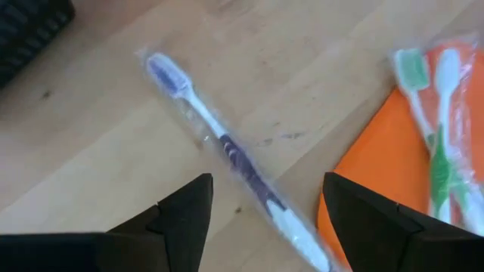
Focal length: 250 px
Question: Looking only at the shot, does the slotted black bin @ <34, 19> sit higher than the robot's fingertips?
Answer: Yes.

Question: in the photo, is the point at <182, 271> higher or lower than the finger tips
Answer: The point at <182, 271> is lower in the photo.

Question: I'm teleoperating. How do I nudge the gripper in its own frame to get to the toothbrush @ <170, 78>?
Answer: You'd move 2.2 inches left, 1.5 inches up and 2.3 inches forward.

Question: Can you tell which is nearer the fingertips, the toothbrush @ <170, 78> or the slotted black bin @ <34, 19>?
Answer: The toothbrush sits closer.

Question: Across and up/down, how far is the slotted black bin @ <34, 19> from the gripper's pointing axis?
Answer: Go 4.5 inches left and 2.7 inches up.

